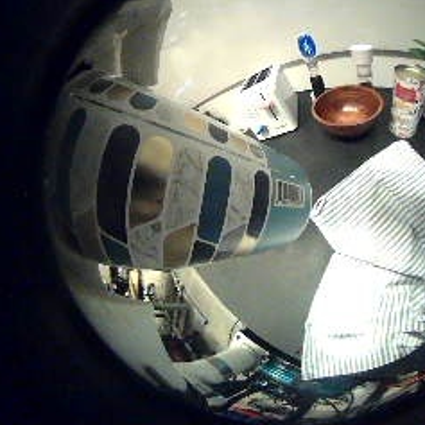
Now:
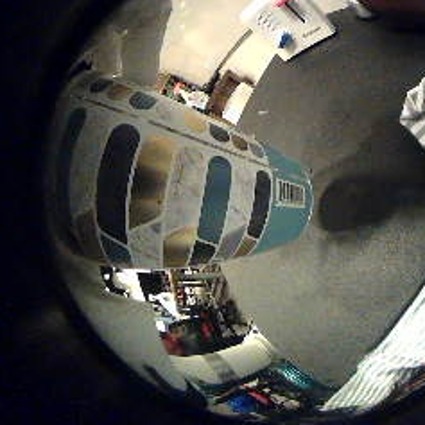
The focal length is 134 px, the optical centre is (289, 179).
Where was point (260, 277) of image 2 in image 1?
[245, 287]
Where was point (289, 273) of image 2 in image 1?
[262, 281]
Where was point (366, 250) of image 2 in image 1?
[296, 266]
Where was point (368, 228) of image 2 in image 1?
[296, 257]
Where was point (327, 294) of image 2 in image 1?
[282, 289]
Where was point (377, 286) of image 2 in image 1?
[303, 281]
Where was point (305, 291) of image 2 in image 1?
[272, 289]
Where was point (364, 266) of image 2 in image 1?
[296, 273]
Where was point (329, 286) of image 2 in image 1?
[282, 284]
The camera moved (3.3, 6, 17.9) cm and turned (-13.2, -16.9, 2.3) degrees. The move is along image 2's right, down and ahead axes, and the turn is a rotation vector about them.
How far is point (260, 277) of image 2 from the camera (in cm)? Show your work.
Same point in image 1: (245, 287)
Lens distortion: too large to triangulate
Estimated depth ≈ 17.6 cm
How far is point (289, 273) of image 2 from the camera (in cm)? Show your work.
Same point in image 1: (262, 281)
Lens distortion: too large to triangulate
Estimated depth ≈ 14.8 cm
